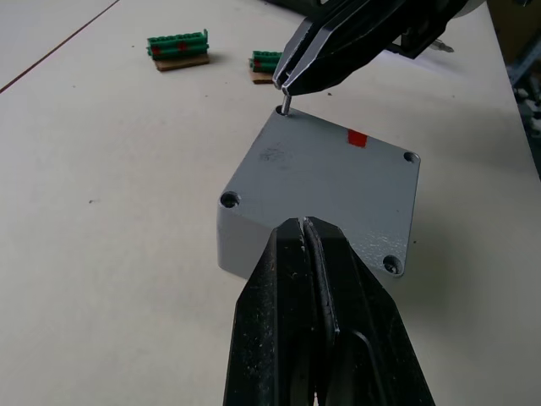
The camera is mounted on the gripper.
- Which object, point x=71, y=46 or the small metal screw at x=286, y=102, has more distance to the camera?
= point x=71, y=46
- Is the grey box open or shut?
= Shut
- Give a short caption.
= Robot grippers working on a grey box
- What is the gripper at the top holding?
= A small metal screw
